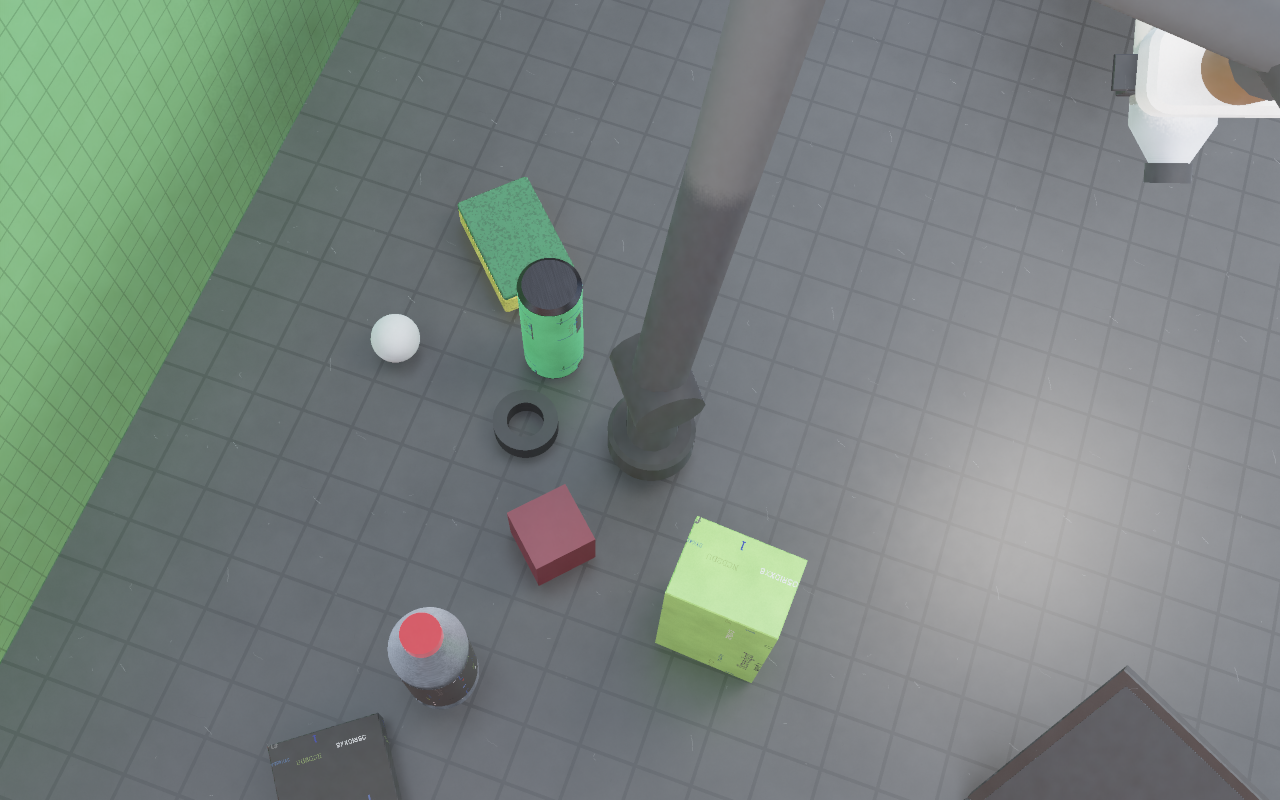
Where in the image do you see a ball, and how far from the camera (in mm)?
(395,338), 1132 mm

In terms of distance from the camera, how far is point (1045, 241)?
4.056 ft

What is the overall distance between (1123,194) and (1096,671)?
1.530ft

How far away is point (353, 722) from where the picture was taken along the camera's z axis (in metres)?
1.019

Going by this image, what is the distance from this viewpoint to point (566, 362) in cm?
113.7

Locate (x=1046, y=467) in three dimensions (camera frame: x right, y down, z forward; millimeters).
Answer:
(357, 59, 1149)

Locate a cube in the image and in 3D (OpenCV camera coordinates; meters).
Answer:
(552, 534), at (-0.071, 0.109, 1.057)

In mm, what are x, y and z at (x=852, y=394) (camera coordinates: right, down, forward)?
(190, -5, 1170)

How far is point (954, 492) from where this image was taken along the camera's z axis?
1138 mm

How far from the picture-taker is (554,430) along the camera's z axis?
3.699 feet

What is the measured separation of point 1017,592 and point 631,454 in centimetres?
34.6

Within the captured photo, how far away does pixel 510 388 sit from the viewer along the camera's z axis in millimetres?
1162

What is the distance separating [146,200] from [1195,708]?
1.165 metres

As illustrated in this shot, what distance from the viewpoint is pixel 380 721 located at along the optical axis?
40.30 inches

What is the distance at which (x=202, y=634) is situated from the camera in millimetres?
1070

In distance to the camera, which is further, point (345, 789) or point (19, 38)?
point (19, 38)

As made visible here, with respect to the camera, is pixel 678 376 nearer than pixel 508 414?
Yes

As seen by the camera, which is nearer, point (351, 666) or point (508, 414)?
point (351, 666)

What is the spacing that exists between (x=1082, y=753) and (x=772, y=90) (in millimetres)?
570
